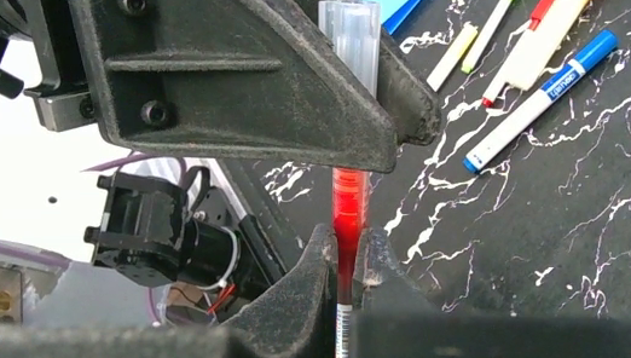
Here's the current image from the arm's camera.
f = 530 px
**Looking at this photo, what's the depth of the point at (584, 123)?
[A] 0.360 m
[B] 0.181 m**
[A]

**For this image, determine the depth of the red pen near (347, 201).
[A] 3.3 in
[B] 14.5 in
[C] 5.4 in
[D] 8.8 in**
[C]

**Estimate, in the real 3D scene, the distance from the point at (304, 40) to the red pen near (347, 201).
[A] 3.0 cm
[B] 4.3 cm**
[B]

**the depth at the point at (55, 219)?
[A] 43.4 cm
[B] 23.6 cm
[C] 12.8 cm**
[A]

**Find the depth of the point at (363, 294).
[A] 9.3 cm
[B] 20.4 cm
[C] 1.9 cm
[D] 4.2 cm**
[A]

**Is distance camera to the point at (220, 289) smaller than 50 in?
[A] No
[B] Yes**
[B]

